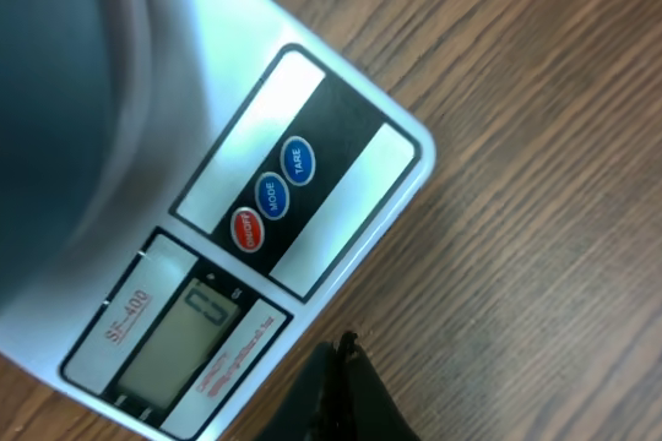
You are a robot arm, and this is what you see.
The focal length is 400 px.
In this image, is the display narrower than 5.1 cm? yes
